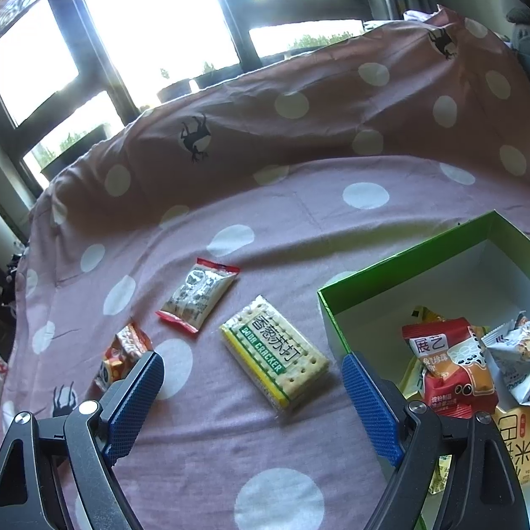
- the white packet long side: 9.3 cm
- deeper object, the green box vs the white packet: the white packet
